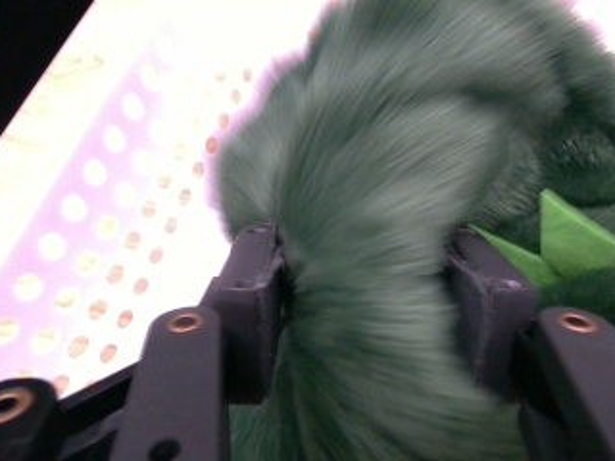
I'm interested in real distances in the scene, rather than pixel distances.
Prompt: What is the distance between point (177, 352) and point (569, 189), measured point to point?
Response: ~9.8 cm

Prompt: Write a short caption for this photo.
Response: A gripper's dark jaws close around a fluffy dark green item beside a pale, dotted surface.

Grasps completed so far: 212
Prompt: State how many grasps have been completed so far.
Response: So far, 212 grasps have been completed.

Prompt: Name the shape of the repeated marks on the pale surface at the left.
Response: Round dots or ovals

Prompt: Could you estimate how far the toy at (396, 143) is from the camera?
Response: ~8.9 cm

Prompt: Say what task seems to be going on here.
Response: Grasping a soft, furry item

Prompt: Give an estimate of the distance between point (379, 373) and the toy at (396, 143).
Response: ~4.8 cm

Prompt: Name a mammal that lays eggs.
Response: The platypus

